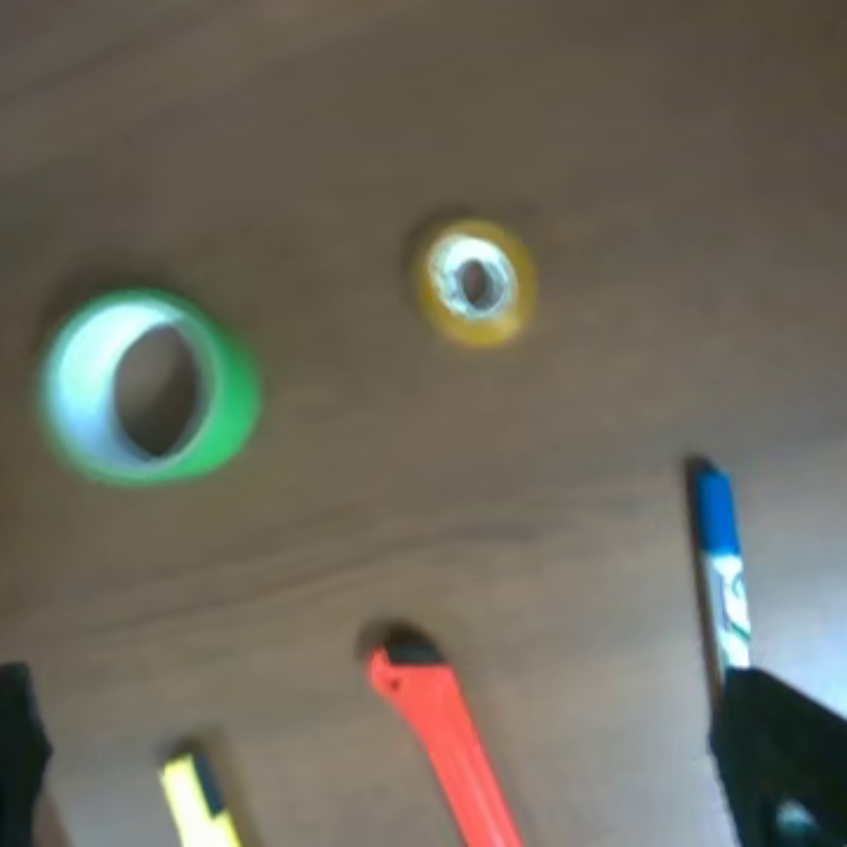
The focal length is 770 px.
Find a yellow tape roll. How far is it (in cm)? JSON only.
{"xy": [476, 271], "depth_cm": 37.4}
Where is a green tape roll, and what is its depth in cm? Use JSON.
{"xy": [121, 316], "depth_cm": 37.0}
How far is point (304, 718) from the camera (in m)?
0.39
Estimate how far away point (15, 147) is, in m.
0.42
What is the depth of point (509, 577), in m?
0.38
